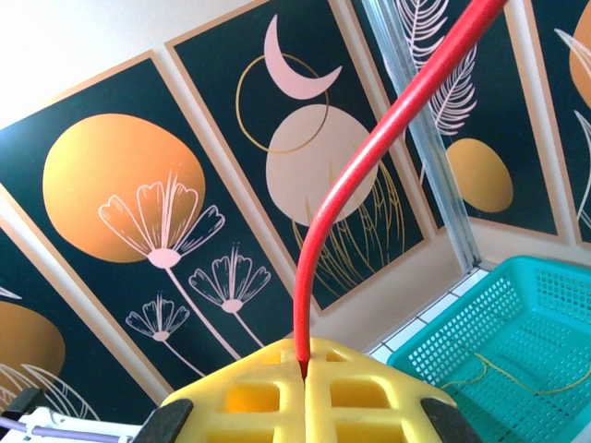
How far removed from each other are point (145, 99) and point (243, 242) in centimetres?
31.5

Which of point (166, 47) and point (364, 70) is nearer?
point (166, 47)

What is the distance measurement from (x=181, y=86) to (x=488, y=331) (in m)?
0.72

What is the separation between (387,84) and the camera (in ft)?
2.54

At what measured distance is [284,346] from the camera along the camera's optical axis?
0.09 meters

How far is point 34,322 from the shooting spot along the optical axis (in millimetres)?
636

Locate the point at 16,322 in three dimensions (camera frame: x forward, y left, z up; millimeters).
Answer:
(626, 484, -169)

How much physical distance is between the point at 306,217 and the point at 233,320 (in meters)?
0.27

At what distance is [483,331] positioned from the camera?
0.68m

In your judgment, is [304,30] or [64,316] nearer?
[64,316]

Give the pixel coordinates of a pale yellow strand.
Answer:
[499, 369]

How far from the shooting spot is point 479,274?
0.88 meters

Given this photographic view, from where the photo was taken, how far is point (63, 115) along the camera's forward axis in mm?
585

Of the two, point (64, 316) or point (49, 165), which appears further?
point (64, 316)

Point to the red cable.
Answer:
(369,157)

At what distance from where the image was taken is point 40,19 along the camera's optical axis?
21.58 inches

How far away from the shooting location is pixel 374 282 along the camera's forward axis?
86.7 centimetres

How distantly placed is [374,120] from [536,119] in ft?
0.99

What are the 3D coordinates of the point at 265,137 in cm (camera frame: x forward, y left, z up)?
(71.2, 5.8, 17.0)
